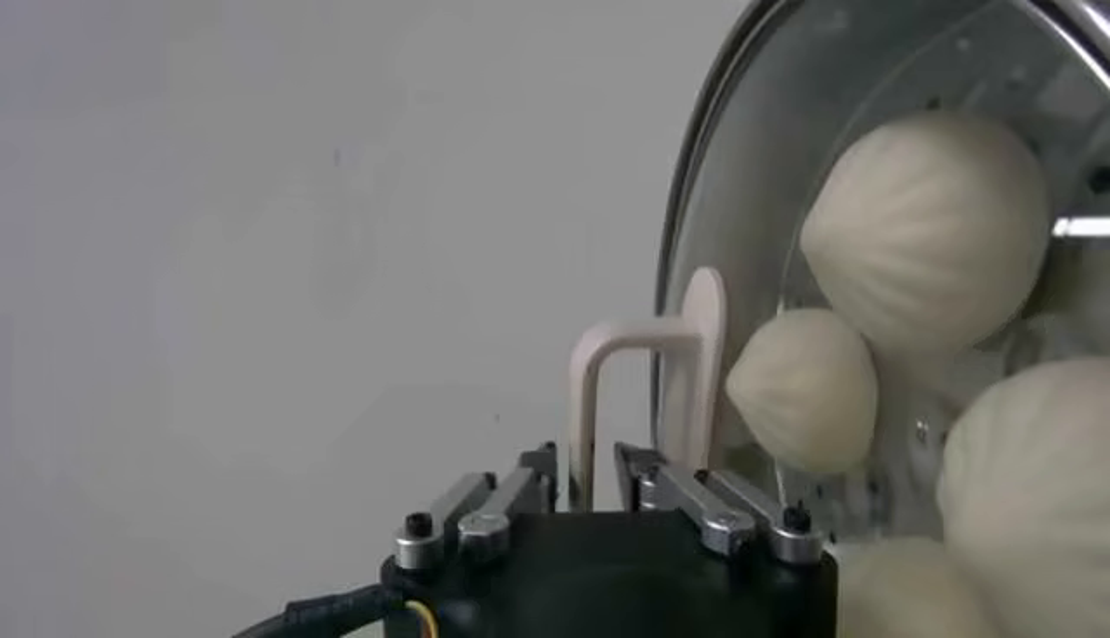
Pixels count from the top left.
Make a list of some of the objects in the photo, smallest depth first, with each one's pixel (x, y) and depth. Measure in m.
white steamed bun: [1024, 486]; 0.120 m
white steamed bun: [930, 231]; 0.162 m
white steamed bun: [902, 586]; 0.178 m
metal steamer pot: [791, 85]; 0.231 m
white steamed bun: [805, 384]; 0.240 m

